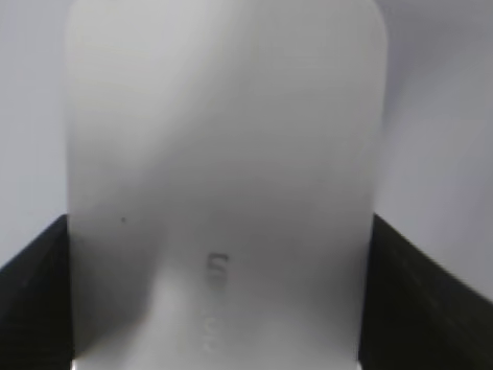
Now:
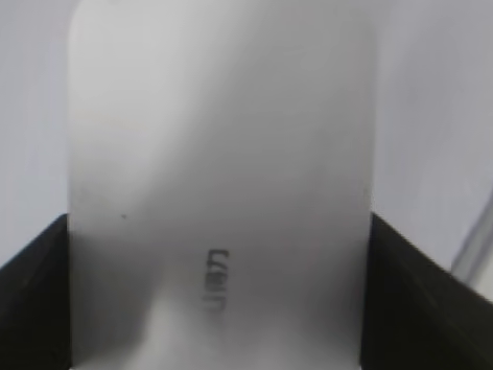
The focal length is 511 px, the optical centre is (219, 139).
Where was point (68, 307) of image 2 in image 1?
on the gripper
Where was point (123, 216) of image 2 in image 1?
moved
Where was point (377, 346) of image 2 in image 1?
on the gripper
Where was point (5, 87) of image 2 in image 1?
out of view
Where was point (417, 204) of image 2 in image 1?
out of view
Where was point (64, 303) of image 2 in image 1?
on the gripper
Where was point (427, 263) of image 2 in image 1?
on the gripper
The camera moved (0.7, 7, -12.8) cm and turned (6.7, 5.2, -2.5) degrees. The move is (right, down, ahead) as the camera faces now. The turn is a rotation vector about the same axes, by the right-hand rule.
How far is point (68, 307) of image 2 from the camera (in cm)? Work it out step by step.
Match in image 1: it moves with the camera, so can't triangulate
Depth by eye: about 10.3 cm
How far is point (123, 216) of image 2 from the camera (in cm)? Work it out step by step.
Match in image 1: it moved, so can't triangulate
Depth by eye: about 10.1 cm
